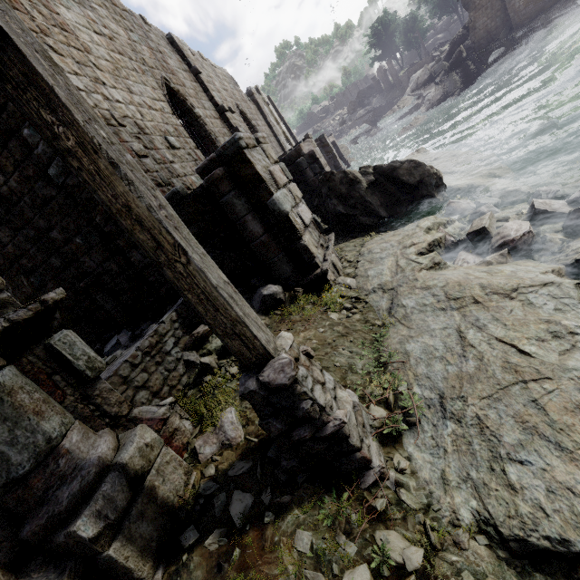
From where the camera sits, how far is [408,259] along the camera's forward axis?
611 cm

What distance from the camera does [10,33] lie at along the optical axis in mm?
1694

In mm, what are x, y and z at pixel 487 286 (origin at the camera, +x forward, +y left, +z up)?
(4059, -2759, 44)

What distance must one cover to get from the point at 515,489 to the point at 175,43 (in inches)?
677

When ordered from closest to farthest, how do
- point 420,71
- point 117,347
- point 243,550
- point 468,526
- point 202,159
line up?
1. point 468,526
2. point 243,550
3. point 117,347
4. point 202,159
5. point 420,71

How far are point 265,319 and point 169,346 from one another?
5.69ft

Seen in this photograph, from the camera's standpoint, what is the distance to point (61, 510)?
2.21 metres

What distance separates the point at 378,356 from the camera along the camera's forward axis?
4270 millimetres

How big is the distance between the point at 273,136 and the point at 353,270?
1899 centimetres

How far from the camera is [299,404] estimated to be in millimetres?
2439

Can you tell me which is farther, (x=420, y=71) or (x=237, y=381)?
(x=420, y=71)

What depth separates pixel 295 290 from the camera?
586cm

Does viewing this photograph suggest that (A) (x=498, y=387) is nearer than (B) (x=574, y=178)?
Yes

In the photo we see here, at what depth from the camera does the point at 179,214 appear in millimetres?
6180

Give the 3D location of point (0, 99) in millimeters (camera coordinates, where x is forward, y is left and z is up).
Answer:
(5250, 5242, 3454)

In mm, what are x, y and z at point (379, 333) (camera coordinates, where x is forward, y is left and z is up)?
(4871, -1499, -723)

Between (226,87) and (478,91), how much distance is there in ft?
73.8

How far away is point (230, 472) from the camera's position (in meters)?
2.95

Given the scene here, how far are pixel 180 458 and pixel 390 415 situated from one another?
227 cm

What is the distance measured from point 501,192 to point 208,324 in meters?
8.63

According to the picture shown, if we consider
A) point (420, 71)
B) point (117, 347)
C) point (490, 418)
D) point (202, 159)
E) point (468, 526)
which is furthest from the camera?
point (420, 71)

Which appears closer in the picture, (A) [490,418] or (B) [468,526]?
(B) [468,526]

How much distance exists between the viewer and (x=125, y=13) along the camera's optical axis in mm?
9906
